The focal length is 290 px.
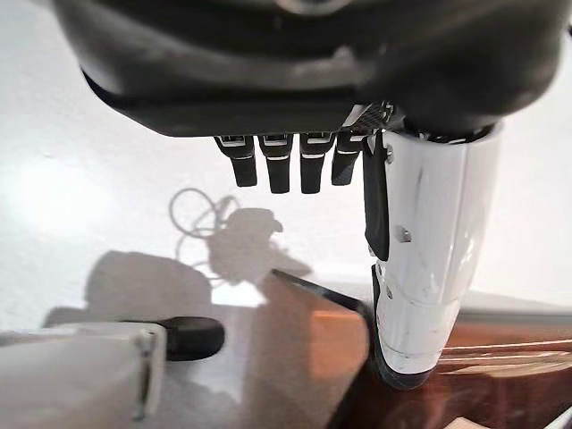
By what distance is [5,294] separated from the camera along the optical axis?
42.1 cm

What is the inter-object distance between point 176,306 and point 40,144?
1.172 feet

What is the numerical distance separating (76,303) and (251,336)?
275 mm

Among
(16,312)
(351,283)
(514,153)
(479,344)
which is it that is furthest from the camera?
(514,153)

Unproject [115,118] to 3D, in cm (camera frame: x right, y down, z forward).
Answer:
(-32.8, -17.0, 53.5)

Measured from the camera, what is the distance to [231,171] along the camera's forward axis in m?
0.569

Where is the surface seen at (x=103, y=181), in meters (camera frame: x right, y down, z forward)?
(-0.328, -0.049, 0.499)

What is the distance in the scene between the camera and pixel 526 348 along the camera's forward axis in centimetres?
24.0

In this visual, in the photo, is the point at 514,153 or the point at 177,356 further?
the point at 514,153

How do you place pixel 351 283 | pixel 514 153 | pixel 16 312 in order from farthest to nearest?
1. pixel 514 153
2. pixel 351 283
3. pixel 16 312

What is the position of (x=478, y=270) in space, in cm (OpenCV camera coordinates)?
(42.7, 13.8, 66.8)

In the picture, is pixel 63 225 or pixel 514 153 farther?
pixel 514 153

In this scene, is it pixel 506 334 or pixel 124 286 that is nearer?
pixel 506 334

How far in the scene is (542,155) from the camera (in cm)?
84.2

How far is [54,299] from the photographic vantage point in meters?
0.435

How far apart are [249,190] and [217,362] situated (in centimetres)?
30.4

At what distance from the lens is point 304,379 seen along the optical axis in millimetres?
500

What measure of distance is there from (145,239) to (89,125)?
23.3 cm

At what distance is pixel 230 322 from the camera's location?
1.619ft

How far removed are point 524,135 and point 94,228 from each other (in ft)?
3.594

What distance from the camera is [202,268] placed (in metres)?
0.505

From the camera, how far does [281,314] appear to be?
52.0 centimetres

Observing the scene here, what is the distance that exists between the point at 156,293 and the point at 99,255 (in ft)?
0.360
